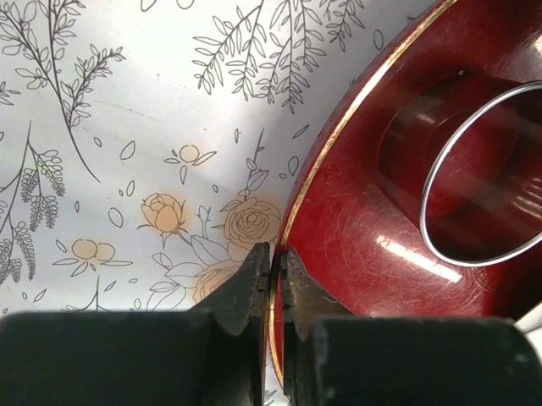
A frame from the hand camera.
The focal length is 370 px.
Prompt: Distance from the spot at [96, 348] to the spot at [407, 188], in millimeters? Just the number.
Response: 119

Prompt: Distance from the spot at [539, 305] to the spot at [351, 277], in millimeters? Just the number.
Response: 126

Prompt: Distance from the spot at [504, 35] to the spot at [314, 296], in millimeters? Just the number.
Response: 128

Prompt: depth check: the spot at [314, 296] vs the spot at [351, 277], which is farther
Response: spot at [351, 277]

